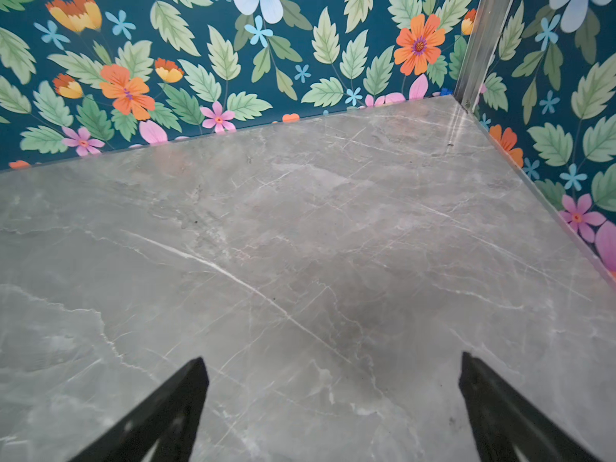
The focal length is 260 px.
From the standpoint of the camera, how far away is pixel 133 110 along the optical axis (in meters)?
0.475

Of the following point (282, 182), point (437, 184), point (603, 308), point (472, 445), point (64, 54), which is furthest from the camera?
point (64, 54)

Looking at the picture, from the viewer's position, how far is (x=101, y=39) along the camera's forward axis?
1.315ft

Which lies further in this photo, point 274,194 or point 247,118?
point 247,118

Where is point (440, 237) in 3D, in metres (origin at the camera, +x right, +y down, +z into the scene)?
(0.156, 0.007, 0.289)

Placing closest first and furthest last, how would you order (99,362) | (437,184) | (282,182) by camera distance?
(99,362) < (437,184) < (282,182)

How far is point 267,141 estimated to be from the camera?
1.461ft

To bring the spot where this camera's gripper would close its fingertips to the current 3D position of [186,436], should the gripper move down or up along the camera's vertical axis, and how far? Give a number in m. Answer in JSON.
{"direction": "down", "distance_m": 0.017}

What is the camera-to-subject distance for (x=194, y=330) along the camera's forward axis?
0.917 ft

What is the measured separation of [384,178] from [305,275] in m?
0.174

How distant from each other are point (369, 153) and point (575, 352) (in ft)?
1.027

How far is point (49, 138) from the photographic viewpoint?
503mm

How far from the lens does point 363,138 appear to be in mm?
412

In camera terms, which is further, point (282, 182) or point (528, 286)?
point (282, 182)

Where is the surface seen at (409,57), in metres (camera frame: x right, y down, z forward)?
(0.180, -0.286, 0.432)

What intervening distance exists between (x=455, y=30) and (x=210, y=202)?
47.6 cm

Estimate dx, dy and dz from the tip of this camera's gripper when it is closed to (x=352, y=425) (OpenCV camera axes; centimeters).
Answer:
(2.8, 9.9, 11.5)

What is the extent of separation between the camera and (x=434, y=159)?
361 millimetres

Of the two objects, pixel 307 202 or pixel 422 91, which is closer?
pixel 307 202

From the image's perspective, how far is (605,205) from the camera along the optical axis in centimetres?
27.4

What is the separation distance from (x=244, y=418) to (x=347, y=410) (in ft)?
0.283

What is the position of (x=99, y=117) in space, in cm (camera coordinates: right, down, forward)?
(-35.4, -18.4, 48.1)

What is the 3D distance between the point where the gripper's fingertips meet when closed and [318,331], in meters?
0.166

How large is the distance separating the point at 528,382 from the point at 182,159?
515 mm

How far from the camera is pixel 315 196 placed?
0.358 metres

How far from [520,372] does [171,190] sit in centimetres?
46.4

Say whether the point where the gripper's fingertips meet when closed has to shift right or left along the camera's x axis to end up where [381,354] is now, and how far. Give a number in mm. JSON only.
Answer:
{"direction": "right", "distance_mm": 59}
